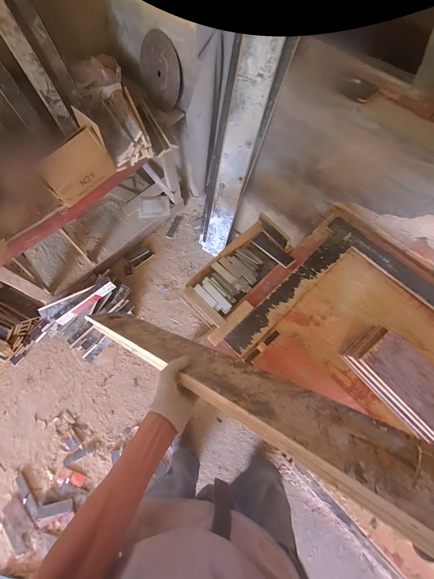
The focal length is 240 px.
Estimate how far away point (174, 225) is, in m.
1.758
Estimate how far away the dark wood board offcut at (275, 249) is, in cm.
94.1
